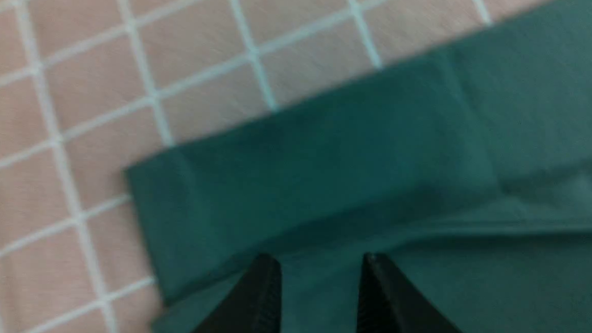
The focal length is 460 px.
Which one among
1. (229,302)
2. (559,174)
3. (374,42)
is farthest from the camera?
(374,42)

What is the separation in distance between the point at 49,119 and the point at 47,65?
0.095 ft

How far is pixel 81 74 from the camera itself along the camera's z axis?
234 millimetres

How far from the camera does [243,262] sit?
203 millimetres

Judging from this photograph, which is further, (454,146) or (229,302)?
(454,146)

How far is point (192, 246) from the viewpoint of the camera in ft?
0.681

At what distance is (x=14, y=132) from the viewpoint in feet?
0.768

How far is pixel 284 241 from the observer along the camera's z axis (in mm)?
201

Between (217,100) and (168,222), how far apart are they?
0.199 ft

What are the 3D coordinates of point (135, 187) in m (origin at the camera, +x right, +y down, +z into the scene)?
(-0.075, 0.010, 0.218)

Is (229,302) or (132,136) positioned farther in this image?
(132,136)

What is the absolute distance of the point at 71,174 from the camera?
0.224 m

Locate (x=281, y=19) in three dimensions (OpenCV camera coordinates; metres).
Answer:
(-0.007, -0.070, 0.220)

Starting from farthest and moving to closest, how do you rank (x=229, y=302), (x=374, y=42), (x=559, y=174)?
(x=374, y=42)
(x=559, y=174)
(x=229, y=302)

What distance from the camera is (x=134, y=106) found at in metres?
0.225

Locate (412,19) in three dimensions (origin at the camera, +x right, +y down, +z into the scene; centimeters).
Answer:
(5.3, -6.6, 20.9)

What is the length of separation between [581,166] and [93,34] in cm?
23.1

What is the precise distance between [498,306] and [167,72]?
180 mm

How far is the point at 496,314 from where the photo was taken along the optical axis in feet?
0.593

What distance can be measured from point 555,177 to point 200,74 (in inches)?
6.36

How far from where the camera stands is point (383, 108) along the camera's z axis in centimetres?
20.1

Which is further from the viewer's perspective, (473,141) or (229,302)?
(473,141)

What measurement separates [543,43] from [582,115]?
3.4 cm
